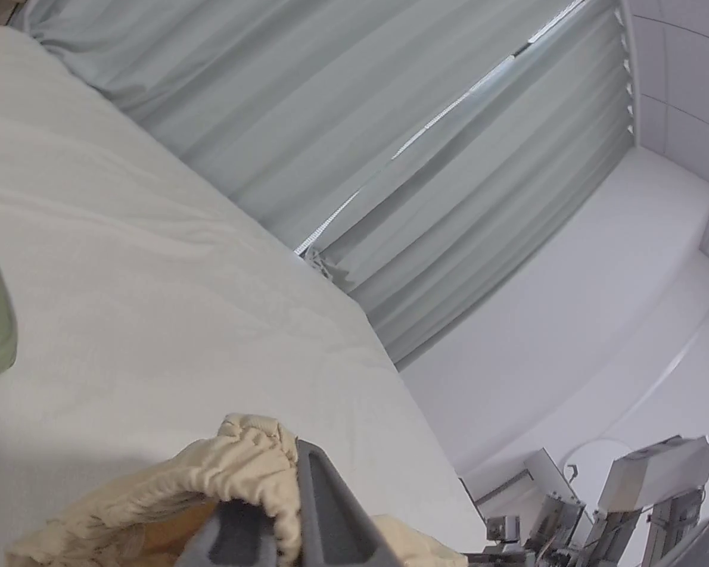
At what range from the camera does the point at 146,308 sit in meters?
0.33

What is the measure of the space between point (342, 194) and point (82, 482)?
51.45 inches

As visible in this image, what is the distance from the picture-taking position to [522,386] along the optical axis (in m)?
2.00

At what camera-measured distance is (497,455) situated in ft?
6.81

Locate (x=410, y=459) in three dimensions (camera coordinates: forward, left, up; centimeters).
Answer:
(75.0, -16.0, -45.1)

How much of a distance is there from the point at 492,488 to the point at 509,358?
99.0 cm

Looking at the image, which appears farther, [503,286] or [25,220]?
[503,286]

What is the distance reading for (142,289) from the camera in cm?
34.7

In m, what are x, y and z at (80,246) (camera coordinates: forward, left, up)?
(0.285, 0.334, 0.048)

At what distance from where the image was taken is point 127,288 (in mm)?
321

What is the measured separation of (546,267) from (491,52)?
1.52 m

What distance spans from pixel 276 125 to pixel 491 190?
121.9 centimetres

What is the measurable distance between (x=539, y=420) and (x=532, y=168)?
62.35 inches

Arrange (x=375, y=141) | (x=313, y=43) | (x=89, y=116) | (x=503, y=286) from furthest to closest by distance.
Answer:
(x=503, y=286) → (x=375, y=141) → (x=313, y=43) → (x=89, y=116)

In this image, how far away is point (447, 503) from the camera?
2.437 ft

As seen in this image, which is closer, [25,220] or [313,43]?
[25,220]

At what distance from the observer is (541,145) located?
1613mm

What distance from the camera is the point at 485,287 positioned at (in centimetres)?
217.0

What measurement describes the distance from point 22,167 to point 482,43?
163.3cm

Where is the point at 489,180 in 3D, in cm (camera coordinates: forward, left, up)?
(162.3, -74.6, 54.8)

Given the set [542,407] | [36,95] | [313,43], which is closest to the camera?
[36,95]

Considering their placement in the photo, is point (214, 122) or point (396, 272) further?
point (396, 272)

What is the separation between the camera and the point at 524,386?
2.00 meters
